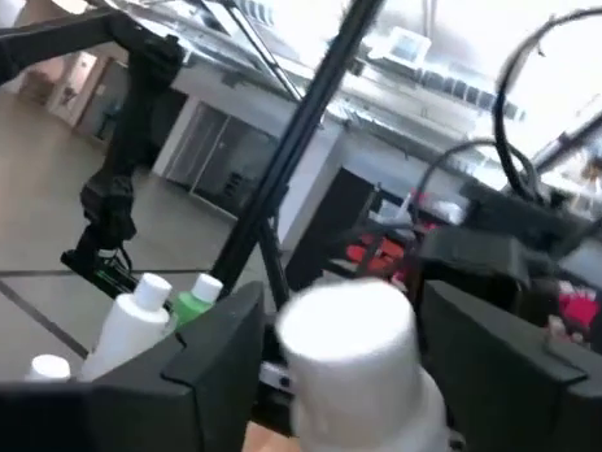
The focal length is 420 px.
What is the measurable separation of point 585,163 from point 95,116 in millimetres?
5297

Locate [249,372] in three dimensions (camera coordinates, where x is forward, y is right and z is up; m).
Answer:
(0.089, -0.011, -0.031)

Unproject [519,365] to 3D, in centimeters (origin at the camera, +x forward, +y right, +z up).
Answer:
(6.6, 3.5, -2.2)

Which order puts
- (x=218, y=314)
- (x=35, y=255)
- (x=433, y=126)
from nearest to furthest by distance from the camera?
(x=218, y=314) < (x=35, y=255) < (x=433, y=126)

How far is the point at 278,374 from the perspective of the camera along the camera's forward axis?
0.221 meters

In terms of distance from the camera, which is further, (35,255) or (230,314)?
(35,255)

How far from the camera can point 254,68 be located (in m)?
4.907

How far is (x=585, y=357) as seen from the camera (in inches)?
2.57

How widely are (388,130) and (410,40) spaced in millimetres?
1032

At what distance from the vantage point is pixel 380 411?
3.63 inches

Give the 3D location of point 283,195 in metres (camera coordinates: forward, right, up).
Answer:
(0.637, -0.026, 0.046)

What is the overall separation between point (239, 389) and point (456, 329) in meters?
0.046

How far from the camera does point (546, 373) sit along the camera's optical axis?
61mm

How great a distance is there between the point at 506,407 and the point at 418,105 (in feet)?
15.942

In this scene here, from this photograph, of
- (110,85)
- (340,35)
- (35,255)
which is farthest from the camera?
(110,85)

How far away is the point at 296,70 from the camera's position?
4877mm

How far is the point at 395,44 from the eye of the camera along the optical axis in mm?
3980

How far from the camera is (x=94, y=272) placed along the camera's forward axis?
0.713 metres

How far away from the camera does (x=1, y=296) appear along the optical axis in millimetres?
2142

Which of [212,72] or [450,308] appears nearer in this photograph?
[450,308]

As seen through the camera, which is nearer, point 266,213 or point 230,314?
point 230,314

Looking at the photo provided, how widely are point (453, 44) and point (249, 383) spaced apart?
168.10 inches

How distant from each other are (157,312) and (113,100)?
542.2cm
